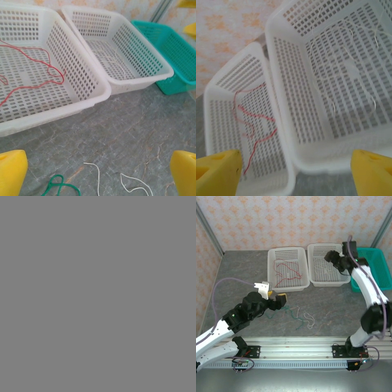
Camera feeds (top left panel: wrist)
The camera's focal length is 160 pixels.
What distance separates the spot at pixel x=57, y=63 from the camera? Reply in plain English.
Maybe 46.4 cm.
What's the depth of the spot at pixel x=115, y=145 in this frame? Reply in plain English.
It's 38.4 cm away.
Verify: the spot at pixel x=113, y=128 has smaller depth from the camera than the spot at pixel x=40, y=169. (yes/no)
no
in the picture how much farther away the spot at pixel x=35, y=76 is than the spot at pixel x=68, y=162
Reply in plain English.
9.5 cm.
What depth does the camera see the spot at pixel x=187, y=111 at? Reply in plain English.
I'd estimate 57.3 cm.
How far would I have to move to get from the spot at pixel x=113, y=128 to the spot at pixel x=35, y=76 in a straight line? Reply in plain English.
~24.2 cm
